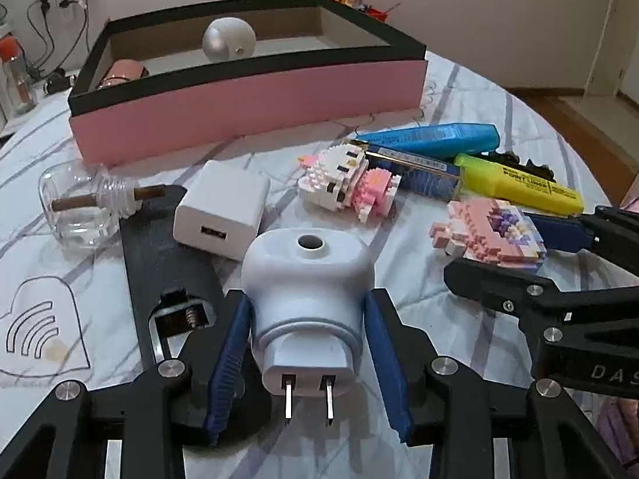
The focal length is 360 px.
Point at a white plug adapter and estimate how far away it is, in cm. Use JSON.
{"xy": [307, 283], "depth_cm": 11.0}
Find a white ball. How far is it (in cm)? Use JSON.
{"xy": [229, 36], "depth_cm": 25.3}
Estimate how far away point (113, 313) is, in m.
0.146
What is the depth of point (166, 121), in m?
0.229
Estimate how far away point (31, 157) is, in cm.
23.7
